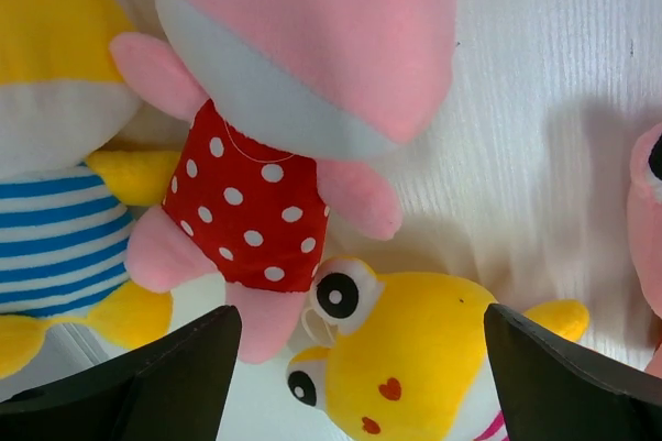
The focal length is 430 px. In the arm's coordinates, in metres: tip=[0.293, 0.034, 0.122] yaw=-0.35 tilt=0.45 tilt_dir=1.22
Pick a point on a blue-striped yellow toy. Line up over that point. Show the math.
Blue-striped yellow toy: at (55, 217)
Going straight down, the gripper lands at: (362, 218)
Error right in the image ≈ -0.131 m
Error up in the image ≈ 0.024 m
Image right, in the arm's axes = (cos(yaw), sin(yaw)) = (cos(-0.35), sin(-0.35)) = (0.939, -0.343)
Image up, in the arm's axes = (-sin(yaw), cos(yaw)) = (0.343, 0.939)
Move = error right × image right + error up × image up = -0.131 × (0.939, -0.343) + 0.024 × (0.343, 0.939) = (-0.115, 0.067) m
New position = tip + move = (0.293, 0.034) + (-0.115, 0.067) = (0.178, 0.101) m
Length of the move = √((-0.115)² + 0.067²) = 0.133 m
Lined up before the move (within 0.02 m)? 0.133 ≥ 0.02, so no
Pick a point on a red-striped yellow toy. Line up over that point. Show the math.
Red-striped yellow toy: at (407, 372)
Going straight down, the gripper lands at: (362, 218)
Error right in the image ≈ 0.021 m
Error up in the image ≈ -0.052 m
Image right, in the arm's axes = (cos(yaw), sin(yaw)) = (cos(-0.35), sin(-0.35)) = (0.939, -0.343)
Image up, in the arm's axes = (-sin(yaw), cos(yaw)) = (0.343, 0.939)
Move = error right × image right + error up × image up = 0.021 × (0.939, -0.343) + (-0.052) × (0.343, 0.939) = (0.002, -0.056) m
New position = tip + move = (0.293, 0.034) + (0.002, -0.056) = (0.295, -0.022) m
Length of the move = √(0.002² + (-0.056)²) = 0.056 m
Lined up before the move (within 0.02 m)? 0.056 ≥ 0.02, so no
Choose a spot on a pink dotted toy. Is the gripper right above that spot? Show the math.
Pink dotted toy: at (247, 207)
Going straight down, the gripper lands at: (362, 218)
Error right in the image ≈ -0.045 m
Error up in the image ≈ 0.028 m
Image right, in the arm's axes = (cos(yaw), sin(yaw)) = (cos(-0.35), sin(-0.35)) = (0.939, -0.343)
Image up, in the arm's axes = (-sin(yaw), cos(yaw)) = (0.343, 0.939)
Move = error right × image right + error up × image up = -0.045 × (0.939, -0.343) + 0.028 × (0.343, 0.939) = (-0.033, 0.042) m
New position = tip + move = (0.293, 0.034) + (-0.033, 0.042) = (0.260, 0.076) m
Length of the move = √((-0.033)² + 0.042²) = 0.053 m
Lined up (within 0.02 m)? 0.053 ≥ 0.02, so no
